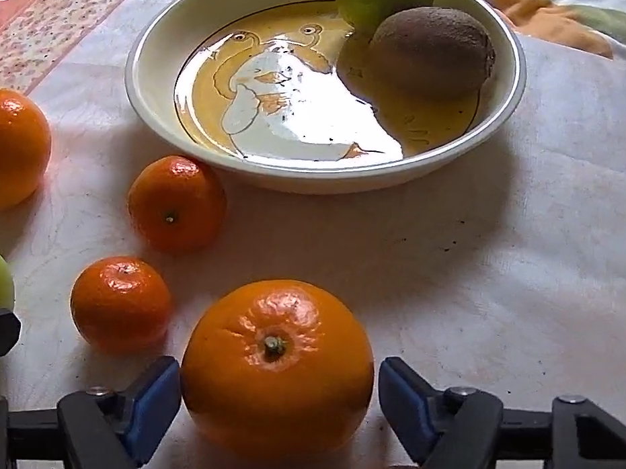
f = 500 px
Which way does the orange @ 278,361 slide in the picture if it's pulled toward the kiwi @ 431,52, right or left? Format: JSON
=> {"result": "right"}
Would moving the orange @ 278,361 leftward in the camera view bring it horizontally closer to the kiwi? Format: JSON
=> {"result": "no"}
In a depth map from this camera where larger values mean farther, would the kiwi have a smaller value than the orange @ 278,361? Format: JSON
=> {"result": "no"}
